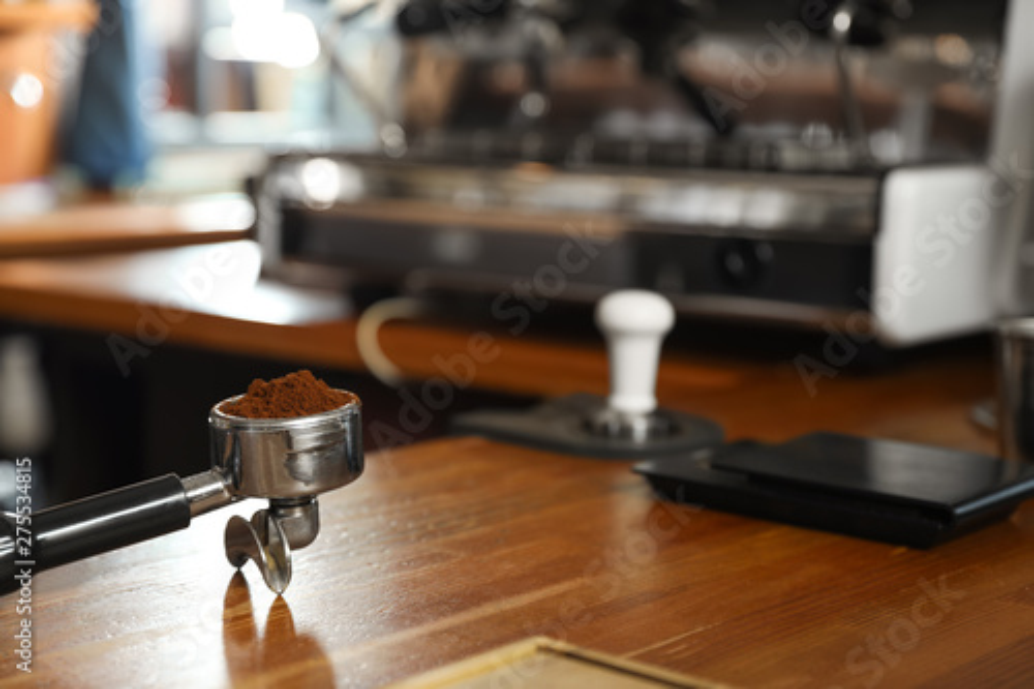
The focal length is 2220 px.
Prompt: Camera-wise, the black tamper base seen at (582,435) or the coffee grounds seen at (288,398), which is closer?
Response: The coffee grounds.

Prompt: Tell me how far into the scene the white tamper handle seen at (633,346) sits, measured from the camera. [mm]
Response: 1300 mm.

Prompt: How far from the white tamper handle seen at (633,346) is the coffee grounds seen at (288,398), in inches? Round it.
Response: 13 in.

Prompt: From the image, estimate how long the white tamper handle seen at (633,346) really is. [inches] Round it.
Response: 3 in.

